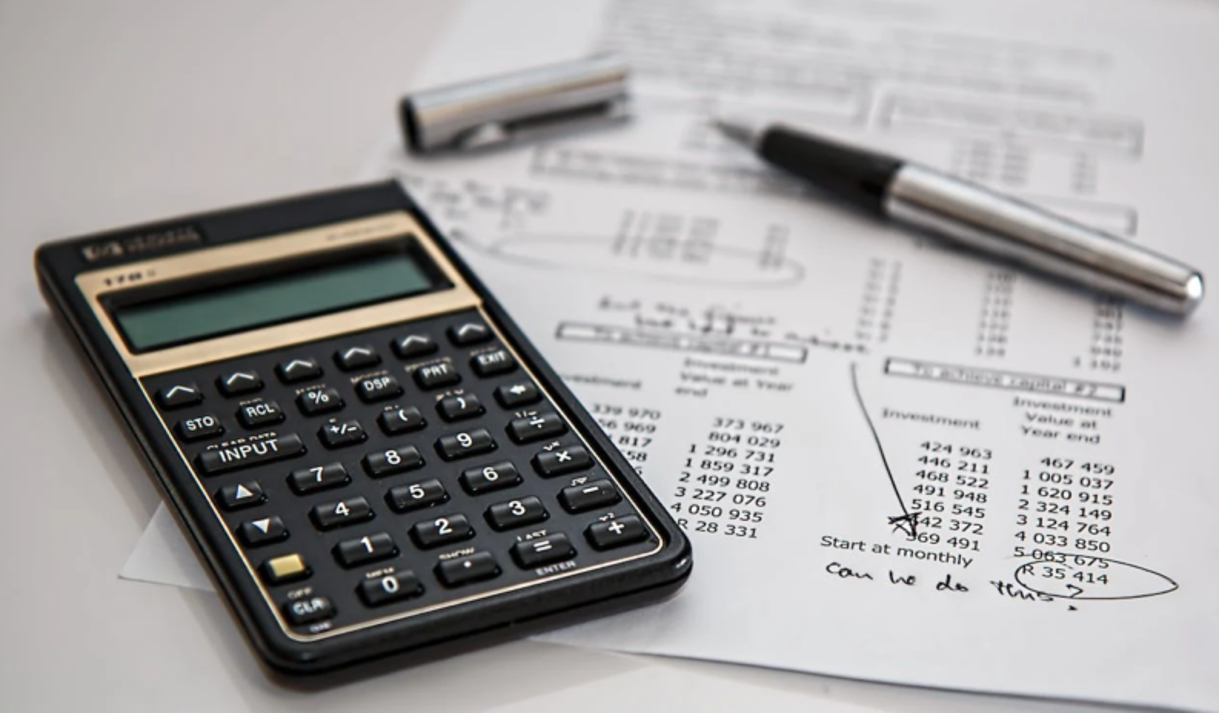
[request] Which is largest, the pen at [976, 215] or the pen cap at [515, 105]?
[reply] pen
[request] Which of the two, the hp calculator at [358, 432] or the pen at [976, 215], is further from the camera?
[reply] pen
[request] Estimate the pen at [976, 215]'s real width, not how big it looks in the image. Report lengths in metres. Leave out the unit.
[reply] 0.014
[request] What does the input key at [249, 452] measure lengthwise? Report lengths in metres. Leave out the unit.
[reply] 0.021
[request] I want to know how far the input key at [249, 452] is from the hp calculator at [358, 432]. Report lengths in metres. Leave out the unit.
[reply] 0.022
